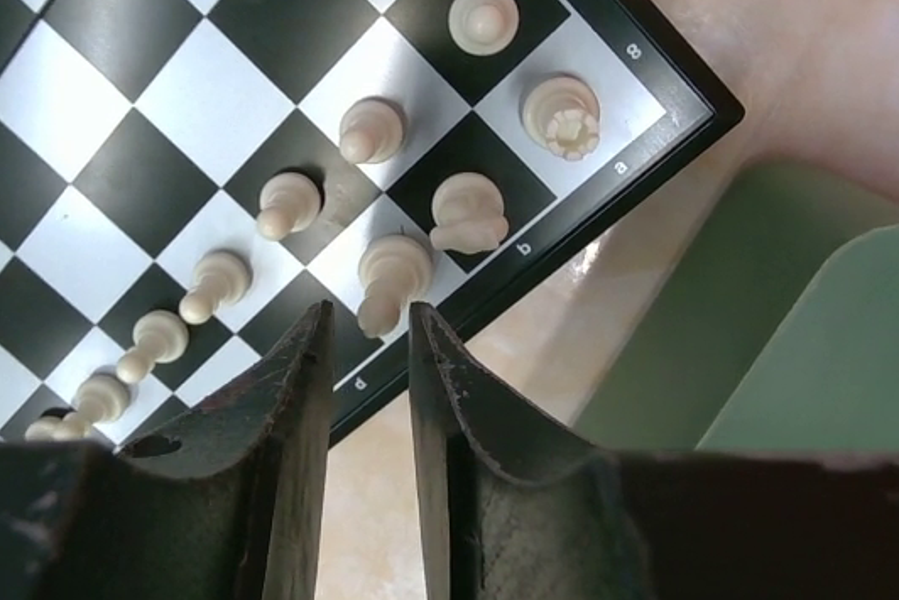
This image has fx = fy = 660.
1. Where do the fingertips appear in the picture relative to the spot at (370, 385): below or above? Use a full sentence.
In the picture, the fingertips are above the spot at (370, 385).
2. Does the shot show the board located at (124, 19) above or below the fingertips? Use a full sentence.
The board located at (124, 19) appears above the fingertips in the shot.
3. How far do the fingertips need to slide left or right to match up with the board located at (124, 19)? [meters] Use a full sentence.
The lateral offset of the board located at (124, 19) from the gripper fingertips is 0.063 meters left.
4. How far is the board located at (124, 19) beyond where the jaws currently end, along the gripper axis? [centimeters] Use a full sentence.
In the gripper's forward direction, the gap from the tips to the board located at (124, 19) measures 6.8 centimeters.
